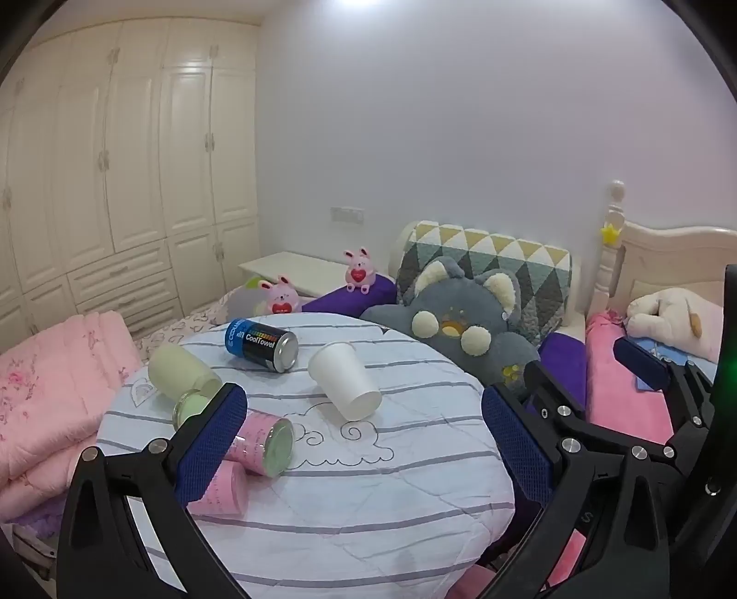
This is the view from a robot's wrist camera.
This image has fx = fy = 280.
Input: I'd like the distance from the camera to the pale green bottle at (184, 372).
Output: 31.2 cm.
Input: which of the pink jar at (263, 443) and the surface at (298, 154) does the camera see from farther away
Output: The surface at (298, 154).
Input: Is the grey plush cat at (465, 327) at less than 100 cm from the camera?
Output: Yes.
